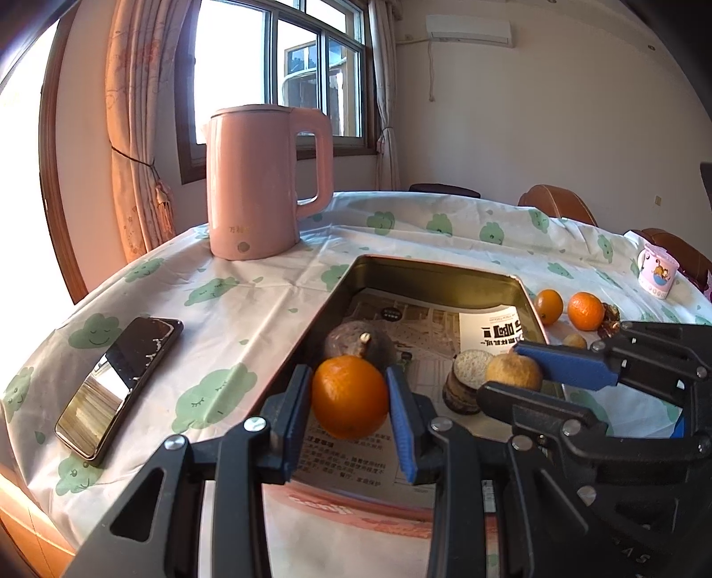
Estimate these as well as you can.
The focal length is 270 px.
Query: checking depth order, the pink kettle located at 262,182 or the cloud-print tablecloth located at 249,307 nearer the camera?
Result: I'd say the cloud-print tablecloth.
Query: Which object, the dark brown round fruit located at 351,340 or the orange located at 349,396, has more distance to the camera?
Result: It's the dark brown round fruit.
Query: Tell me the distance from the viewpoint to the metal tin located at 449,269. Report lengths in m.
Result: About 0.225 m.
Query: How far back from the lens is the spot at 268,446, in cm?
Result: Estimated at 7.2 cm.
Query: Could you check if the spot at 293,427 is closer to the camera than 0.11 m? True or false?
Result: true
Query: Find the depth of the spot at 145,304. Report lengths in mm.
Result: 248 mm.
